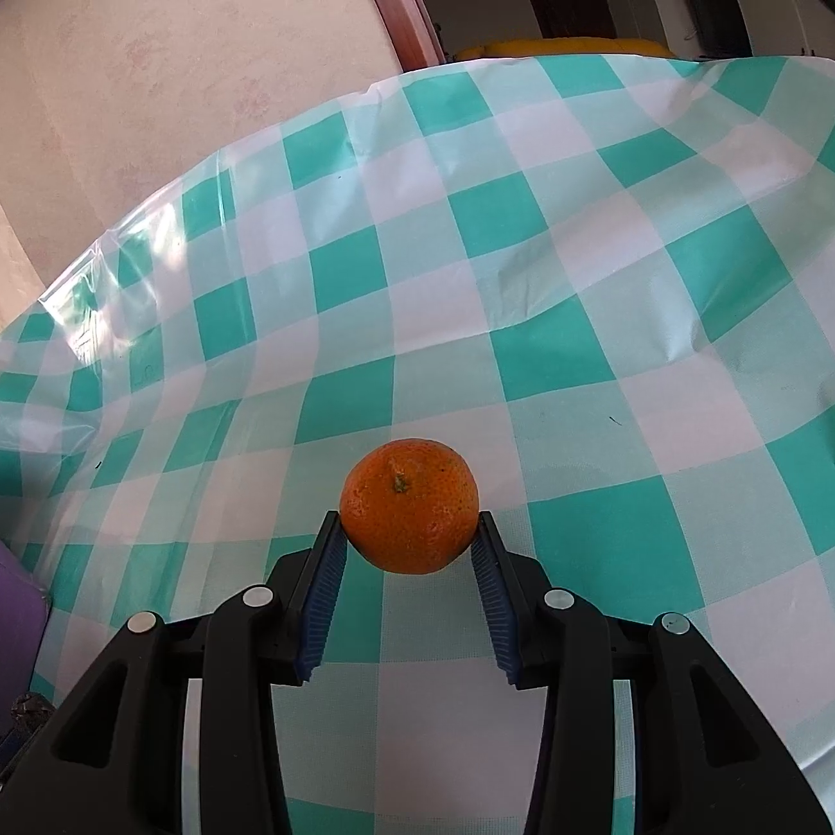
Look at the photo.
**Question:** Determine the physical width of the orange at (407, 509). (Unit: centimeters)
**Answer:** 4.0 cm.

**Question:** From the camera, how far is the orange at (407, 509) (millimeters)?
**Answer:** 103 mm.

